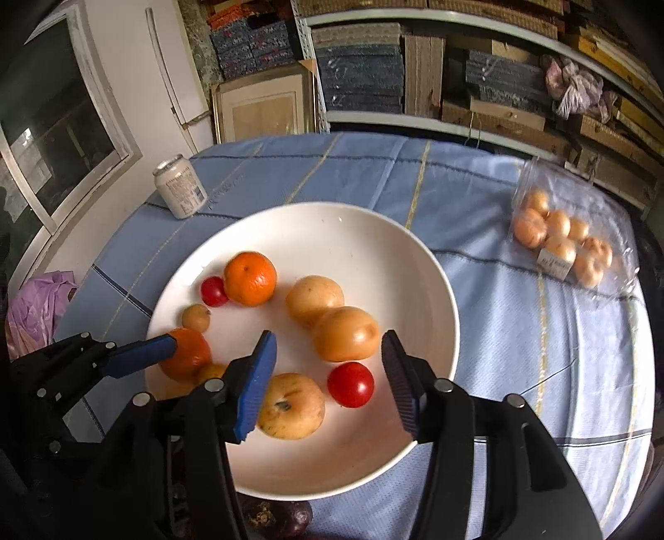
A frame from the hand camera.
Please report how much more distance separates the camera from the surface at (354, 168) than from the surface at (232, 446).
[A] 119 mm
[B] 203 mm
B
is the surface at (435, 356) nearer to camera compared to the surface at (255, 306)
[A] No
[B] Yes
B
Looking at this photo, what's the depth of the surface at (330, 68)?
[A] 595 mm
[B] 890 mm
B
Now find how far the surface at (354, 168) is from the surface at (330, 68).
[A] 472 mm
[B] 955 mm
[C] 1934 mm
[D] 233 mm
B
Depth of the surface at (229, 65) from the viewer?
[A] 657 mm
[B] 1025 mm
B
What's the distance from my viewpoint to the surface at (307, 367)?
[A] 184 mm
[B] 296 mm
A
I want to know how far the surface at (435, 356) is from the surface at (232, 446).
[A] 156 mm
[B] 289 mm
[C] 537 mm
A
